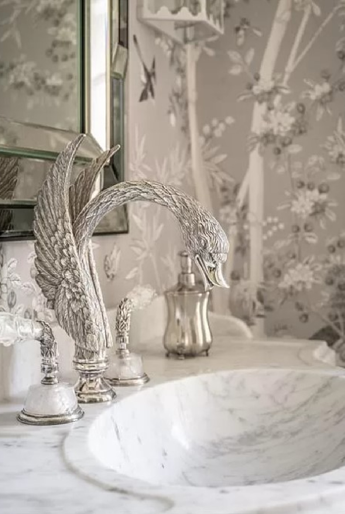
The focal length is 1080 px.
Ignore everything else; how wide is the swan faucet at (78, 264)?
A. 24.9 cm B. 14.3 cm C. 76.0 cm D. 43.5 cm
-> A
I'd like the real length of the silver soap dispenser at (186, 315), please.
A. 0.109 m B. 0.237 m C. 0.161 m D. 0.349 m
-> C
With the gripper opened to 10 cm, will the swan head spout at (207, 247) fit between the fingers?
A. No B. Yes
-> B
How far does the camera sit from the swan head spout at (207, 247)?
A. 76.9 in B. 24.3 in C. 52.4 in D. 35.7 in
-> C
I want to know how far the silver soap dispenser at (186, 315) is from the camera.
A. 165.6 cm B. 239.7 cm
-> A
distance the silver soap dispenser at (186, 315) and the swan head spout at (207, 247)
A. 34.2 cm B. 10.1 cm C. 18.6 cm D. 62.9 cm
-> A
